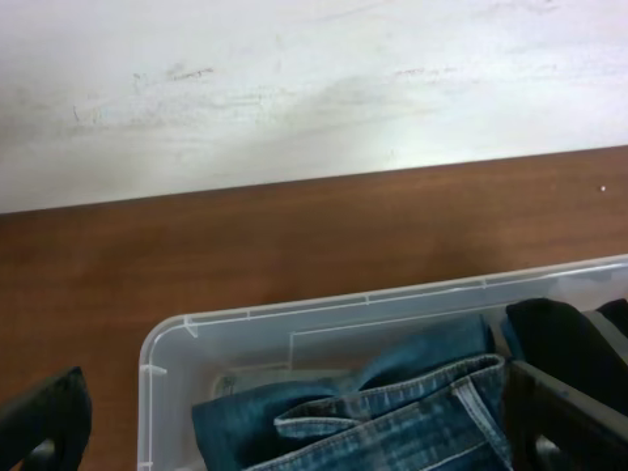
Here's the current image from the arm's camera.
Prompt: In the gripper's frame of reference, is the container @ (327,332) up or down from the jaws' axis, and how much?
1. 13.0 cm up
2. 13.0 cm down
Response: 2. 13.0 cm down

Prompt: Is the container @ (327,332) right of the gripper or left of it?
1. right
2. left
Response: 1. right

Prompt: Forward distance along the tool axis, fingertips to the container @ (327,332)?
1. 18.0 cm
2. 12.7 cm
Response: 1. 18.0 cm

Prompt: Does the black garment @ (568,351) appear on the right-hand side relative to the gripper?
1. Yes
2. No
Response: 1. Yes

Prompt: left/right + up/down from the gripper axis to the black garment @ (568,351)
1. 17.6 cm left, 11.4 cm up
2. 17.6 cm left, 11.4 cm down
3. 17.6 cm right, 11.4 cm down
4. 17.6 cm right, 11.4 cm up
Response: 3. 17.6 cm right, 11.4 cm down

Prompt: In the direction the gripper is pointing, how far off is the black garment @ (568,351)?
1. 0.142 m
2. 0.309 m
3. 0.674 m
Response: 1. 0.142 m

